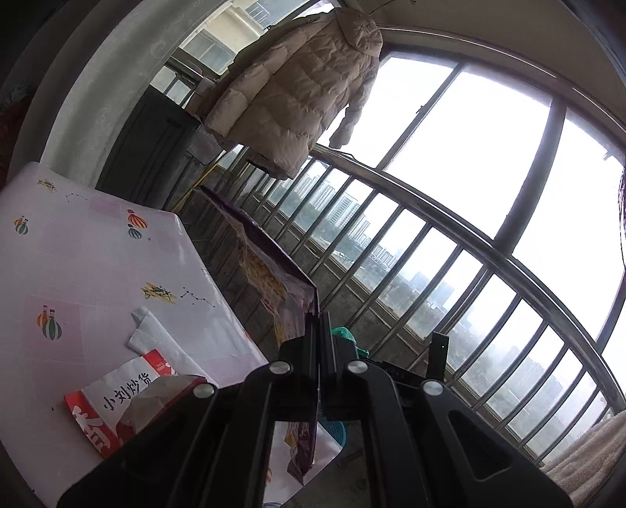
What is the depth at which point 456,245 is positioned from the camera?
78.3 cm

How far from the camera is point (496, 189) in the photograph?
87.8cm

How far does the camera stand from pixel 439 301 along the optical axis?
83.6 cm

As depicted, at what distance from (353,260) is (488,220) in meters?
0.680

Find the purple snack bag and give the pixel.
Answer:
[274,281]

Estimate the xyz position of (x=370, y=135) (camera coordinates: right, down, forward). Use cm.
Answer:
(34.4, -76.4, 126.0)

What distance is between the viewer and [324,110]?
85.3 cm

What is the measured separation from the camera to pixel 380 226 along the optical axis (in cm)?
95.2

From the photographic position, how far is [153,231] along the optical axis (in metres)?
0.510

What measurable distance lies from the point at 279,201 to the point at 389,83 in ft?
3.760

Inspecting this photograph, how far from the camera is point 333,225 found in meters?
1.078

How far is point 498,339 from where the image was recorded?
2.221 feet

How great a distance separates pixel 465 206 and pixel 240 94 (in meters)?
1.083

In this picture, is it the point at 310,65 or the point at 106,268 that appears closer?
the point at 106,268

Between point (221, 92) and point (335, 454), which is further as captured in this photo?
point (221, 92)

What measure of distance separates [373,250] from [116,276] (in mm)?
854

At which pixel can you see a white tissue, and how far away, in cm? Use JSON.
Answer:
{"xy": [157, 340], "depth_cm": 28.0}

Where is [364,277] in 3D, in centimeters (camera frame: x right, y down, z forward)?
(20.9, 5.6, 96.2)

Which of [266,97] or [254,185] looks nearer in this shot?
[266,97]
